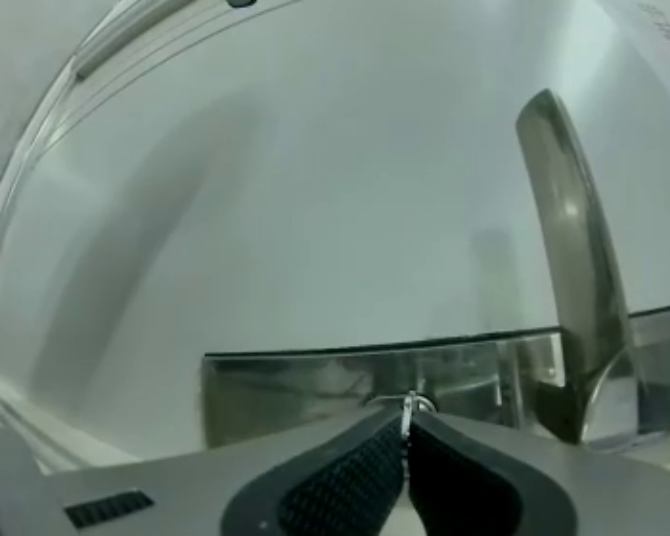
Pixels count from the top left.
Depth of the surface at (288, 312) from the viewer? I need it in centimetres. I'd say 17.5 cm.
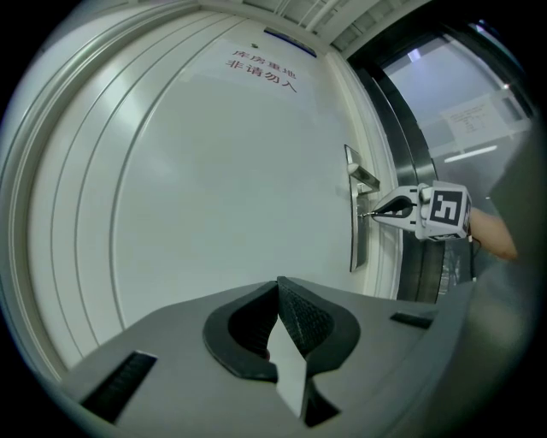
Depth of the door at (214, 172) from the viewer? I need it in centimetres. I'd say 16.0 cm.
